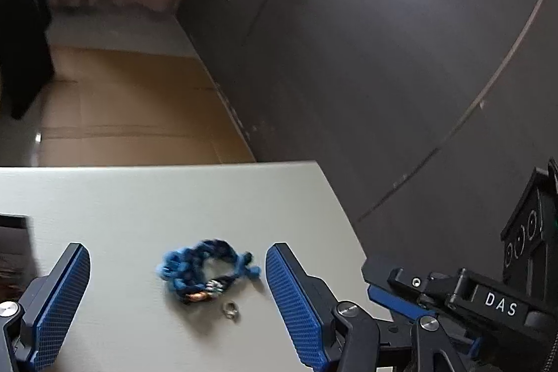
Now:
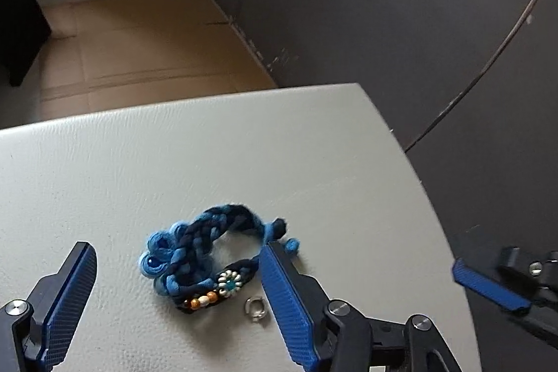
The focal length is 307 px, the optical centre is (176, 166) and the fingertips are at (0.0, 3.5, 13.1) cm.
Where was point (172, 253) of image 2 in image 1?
[179, 265]
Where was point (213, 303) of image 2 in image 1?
[204, 299]
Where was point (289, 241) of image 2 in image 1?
[254, 267]
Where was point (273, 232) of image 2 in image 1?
[244, 260]
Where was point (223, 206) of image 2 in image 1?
[212, 240]
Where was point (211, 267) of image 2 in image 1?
[201, 278]
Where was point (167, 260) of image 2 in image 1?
[176, 269]
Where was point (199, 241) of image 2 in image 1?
[197, 259]
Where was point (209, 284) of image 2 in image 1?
[201, 287]
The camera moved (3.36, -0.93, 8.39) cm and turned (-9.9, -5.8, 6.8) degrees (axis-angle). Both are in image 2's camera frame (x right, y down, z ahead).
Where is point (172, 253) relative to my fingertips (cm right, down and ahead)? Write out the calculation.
In image 1: (179, 265)
Lens distortion: small
Corrected for the turn = (179, 265) rotated by (9.9, 5.8, -6.8) degrees = (218, 207)
Parallax in x = 218 - 172 = 46 px
Pixels from centre = 218 - 176 = 42 px
Depth = (focal length · move right - pixels from centre · move ahead) / parallax = (307 · 3.36 - 42 · 8.39) / 46 = (1031.52 - 352.38) / 46 = 679.14 / 46 = 14.8 cm
Right of the camera = (x - centre x) · depth / focal length = (172 - 176) · 14.8 / 307 = -0.2 cm
Down from the camera = (y - centre y) · depth / focal length = (253 - 166) · 14.8 / 307 = 4.2 cm
Offset = (right, down, depth) - fingertips = (-0.2, 4.2, 14.8) - (0.0, 3.5, 13.1) = (-0.2, 0.7, 1.7) cm
Would closing now pinch that exact spot? maybe
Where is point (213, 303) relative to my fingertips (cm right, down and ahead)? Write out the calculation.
In image 1: (204, 299)
Lens distortion: small
Corrected for the turn = (204, 299) rotated by (9.9, 5.8, -6.8) degrees = (245, 236)
Parallax in y = 236 - 303 = -67 px
Pixels from centre = 236 - 166 = 70 px
Depth = (focal length · move down - pixels from centre · move ahead) / parallax = (307 · (-0.93) - 70 · 8.39) / (-67) = (-285.51 - 587.3) / (-67) = -872.81 / (-67) = 13.0 cm
Right of the camera ≈ 1.7 cm
Down from the camera ≈ 6.3 cm
Offset = (right, down, depth) - fingertips = (1.7, 6.3, 13.0) - (0.0, 3.5, 13.1) = (1.7, 2.8, -0.1) cm
Would closing now pinch that exact spot? no
